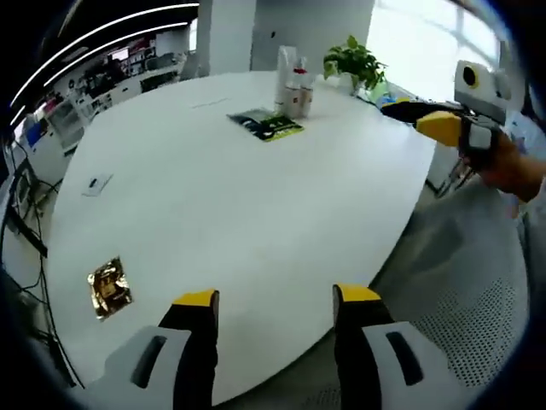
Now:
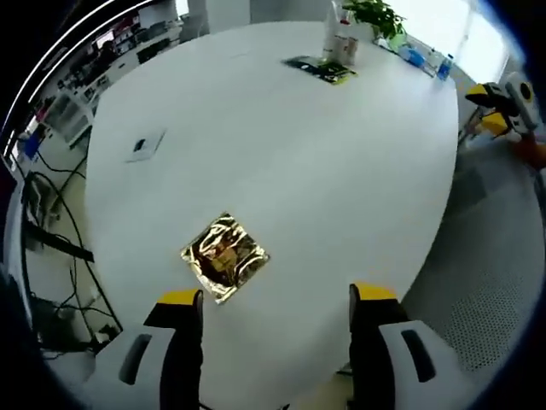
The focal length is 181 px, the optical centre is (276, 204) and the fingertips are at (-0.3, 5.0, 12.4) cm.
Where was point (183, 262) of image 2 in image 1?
[88, 284]
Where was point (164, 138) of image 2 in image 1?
[109, 182]
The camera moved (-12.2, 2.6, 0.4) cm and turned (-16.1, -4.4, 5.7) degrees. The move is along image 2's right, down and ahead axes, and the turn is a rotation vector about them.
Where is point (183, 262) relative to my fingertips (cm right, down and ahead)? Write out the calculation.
In image 1: (88, 284)
Lens distortion: too large to triangulate
Depth ≈ 15.0 cm
Right of the camera ≈ -8.8 cm
Down from the camera ≈ 5.5 cm
From the fingertips = (right, down, depth) - fingertips = (-8.8, 5.5, 15.0) - (-0.3, 5.0, 12.4) = (-8.5, 0.5, 2.6) cm
Between the fingers? no
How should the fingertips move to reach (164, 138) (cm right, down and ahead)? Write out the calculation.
In image 1: (109, 182)
Lens distortion: too large to triangulate
Depth ≈ 22.0 cm
Right of the camera ≈ -16.7 cm
Down from the camera ≈ -9.9 cm
From the fingertips = (right, down, depth) - fingertips = (-16.7, -9.9, 22.0) - (-0.3, 5.0, 12.4) = (-16.4, -14.9, 9.6) cm
Between the fingers? no
